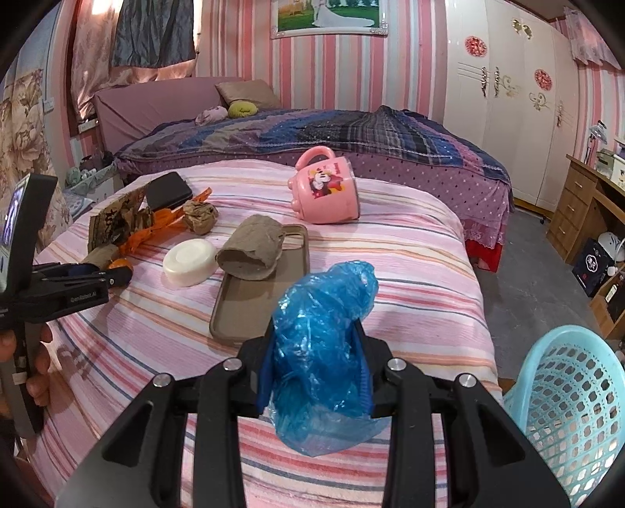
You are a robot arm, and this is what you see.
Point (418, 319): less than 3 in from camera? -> no
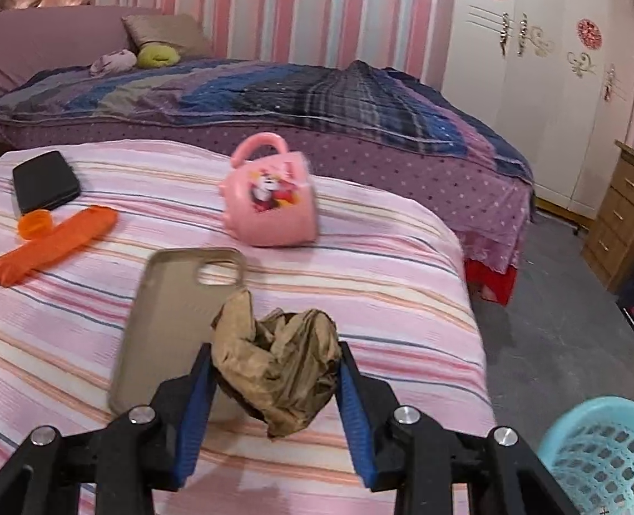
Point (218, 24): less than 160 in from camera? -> yes
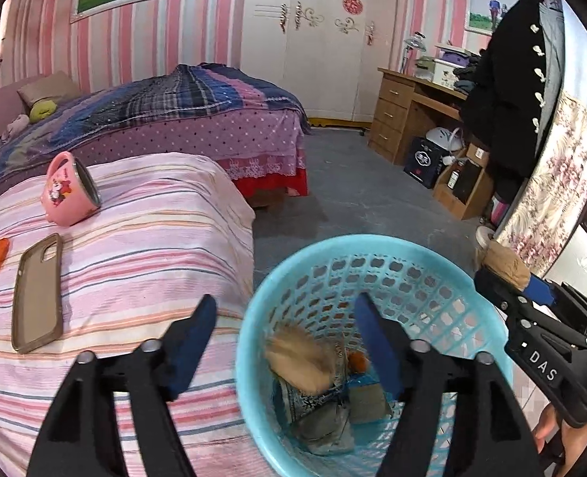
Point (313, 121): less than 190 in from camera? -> yes
